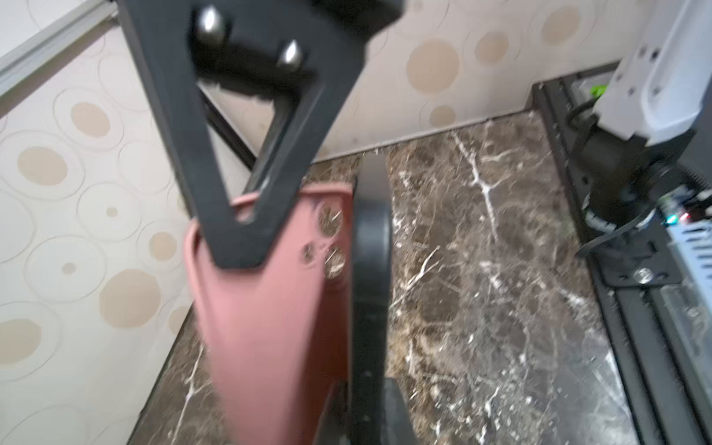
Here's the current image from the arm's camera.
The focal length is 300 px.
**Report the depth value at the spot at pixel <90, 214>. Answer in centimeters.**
Roughly 53.8 centimeters

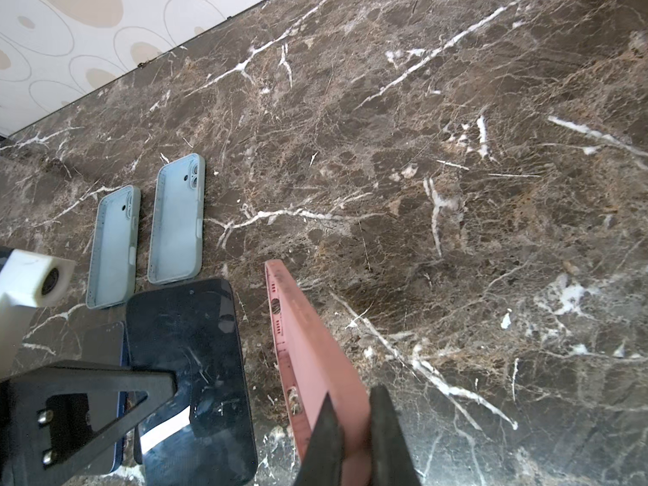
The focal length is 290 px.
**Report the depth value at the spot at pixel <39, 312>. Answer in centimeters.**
Roughly 46.7 centimeters

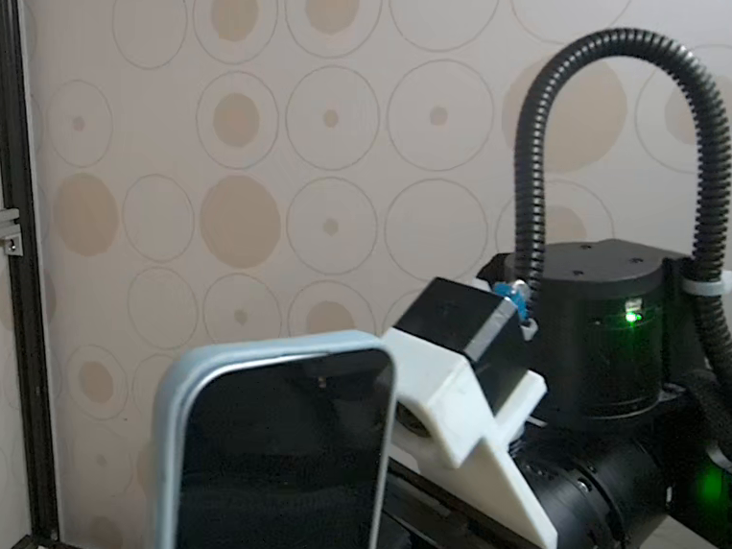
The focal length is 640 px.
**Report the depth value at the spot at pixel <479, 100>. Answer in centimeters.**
Roughly 68.6 centimeters

